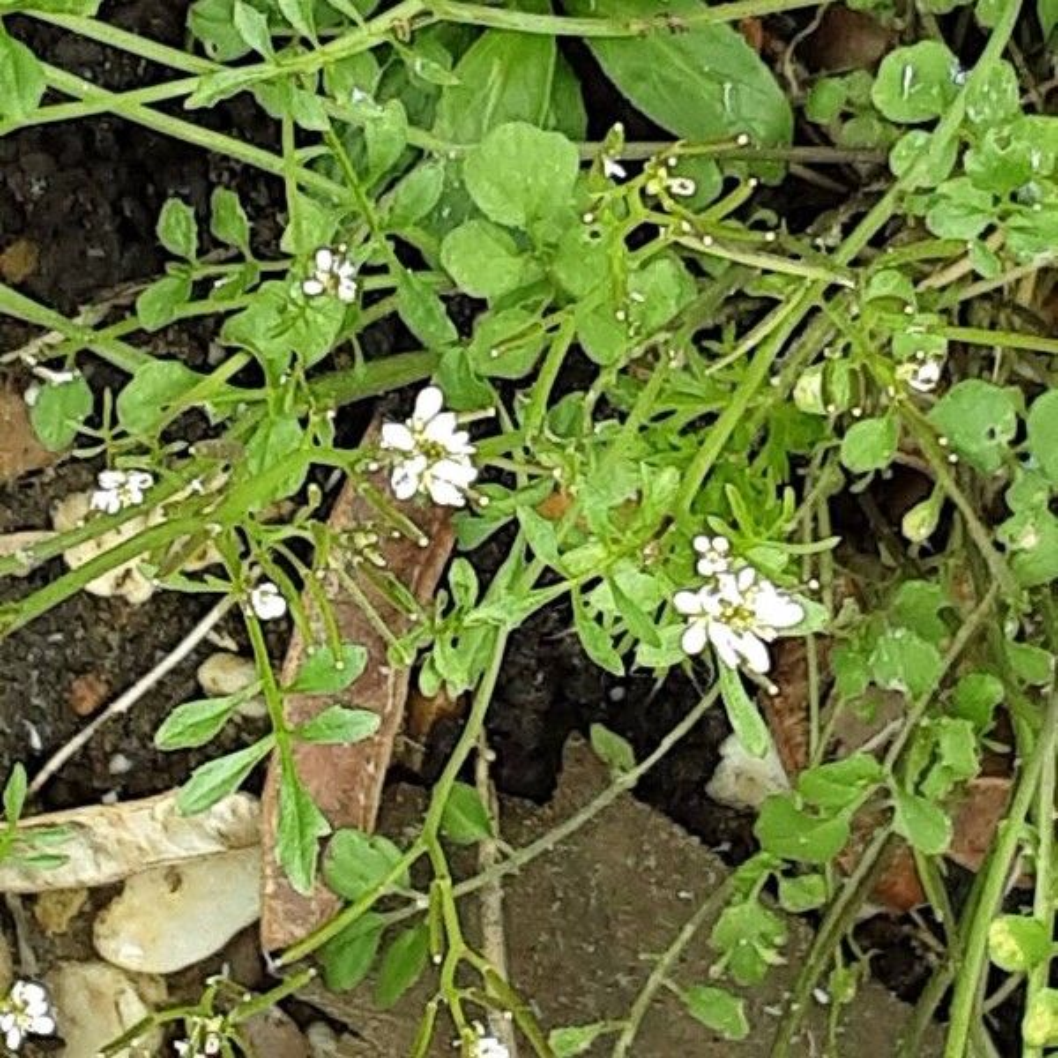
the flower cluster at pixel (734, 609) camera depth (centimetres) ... 34
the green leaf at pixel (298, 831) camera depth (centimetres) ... 36
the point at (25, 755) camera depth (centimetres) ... 48
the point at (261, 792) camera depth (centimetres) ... 47
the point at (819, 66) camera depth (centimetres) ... 44
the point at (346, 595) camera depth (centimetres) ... 45
